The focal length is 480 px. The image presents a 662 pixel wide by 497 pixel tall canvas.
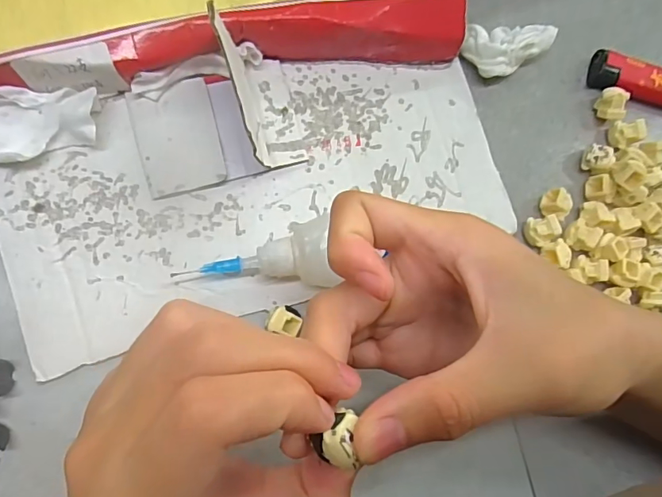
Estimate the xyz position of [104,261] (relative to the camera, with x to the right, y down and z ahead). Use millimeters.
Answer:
(-104, 6, 213)

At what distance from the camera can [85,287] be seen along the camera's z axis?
0.21 m

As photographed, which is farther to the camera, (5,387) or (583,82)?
(583,82)

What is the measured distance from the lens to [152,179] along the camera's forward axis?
22.0cm

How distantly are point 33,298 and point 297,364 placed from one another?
0.15 meters

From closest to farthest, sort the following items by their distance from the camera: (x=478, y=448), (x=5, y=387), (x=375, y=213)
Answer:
(x=375, y=213), (x=5, y=387), (x=478, y=448)

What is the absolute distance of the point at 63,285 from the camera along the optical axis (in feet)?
0.68

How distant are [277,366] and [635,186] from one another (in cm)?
22.1

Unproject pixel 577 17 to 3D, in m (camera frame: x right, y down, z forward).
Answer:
(0.137, -0.129, 0.281)

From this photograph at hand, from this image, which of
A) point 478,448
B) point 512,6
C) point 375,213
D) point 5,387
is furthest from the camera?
point 512,6

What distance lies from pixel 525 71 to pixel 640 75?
2.35 inches

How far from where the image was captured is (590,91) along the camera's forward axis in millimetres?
273

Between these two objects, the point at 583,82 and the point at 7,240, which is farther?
the point at 583,82

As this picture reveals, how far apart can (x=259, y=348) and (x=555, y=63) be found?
245 mm

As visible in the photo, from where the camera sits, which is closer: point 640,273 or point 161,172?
point 161,172

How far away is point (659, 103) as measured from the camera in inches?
10.92

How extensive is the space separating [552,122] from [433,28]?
8.5 cm

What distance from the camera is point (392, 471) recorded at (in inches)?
8.97

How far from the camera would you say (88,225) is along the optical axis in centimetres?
21.4

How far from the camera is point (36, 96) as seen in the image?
209 millimetres

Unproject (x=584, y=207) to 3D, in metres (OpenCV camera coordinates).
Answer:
(0.132, -0.021, 0.257)

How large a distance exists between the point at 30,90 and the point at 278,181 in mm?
115

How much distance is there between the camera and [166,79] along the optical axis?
0.718ft
